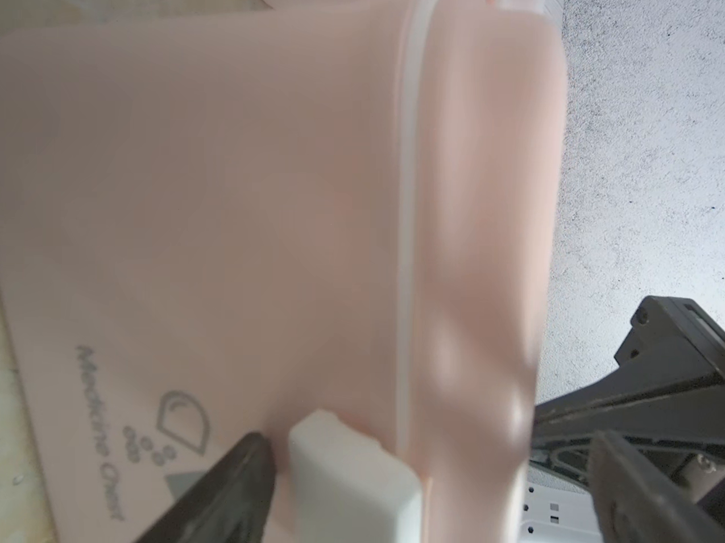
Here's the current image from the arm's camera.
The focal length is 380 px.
Question: How far to the side of the end effector does the white latch at <352, 477> lie? (Unit: inches)
Answer: Maybe 0.5 inches to the left.

